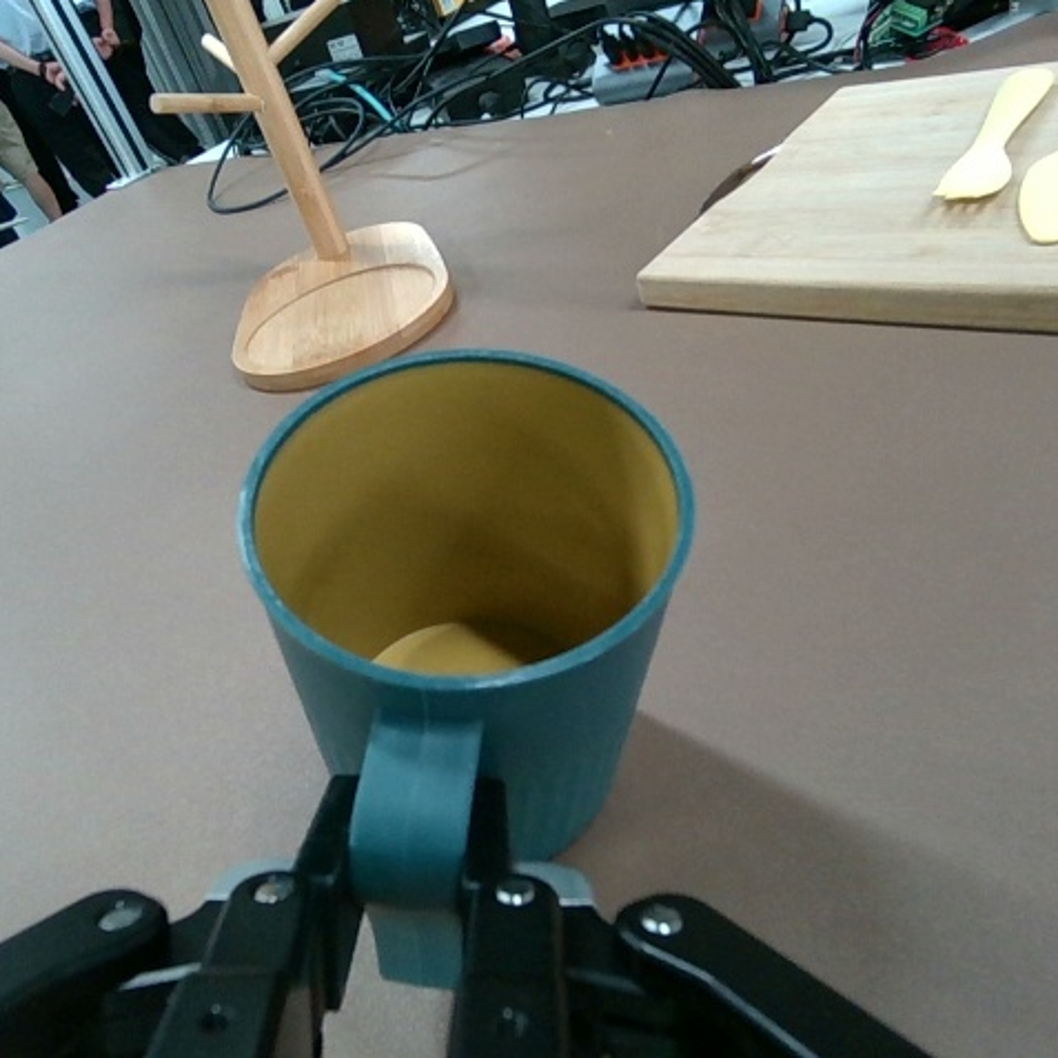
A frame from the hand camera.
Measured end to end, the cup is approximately 11.0cm.
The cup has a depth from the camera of 20.6cm.
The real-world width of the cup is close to 6.7cm.
